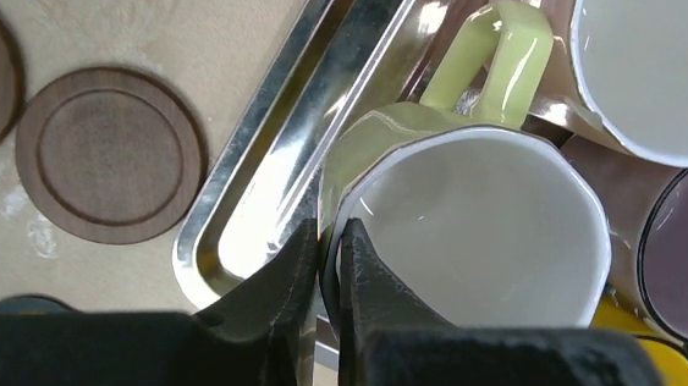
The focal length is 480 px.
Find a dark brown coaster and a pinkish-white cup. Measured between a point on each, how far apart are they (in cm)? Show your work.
Dark brown coaster: at (110, 156), depth: about 23.4 cm
Pinkish-white cup: at (655, 78), depth: about 16.2 cm
Offset across the image: about 22.7 cm
Depth offset = 23.4 - 16.2 = 7.2 cm
Total distance = sqrt(offset across the image^2 + depth offset^2) = sqrt(22.7^2 + 7.2^2) = 23.8 cm
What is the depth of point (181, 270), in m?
0.244
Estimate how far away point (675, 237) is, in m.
0.254
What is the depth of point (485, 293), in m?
0.163
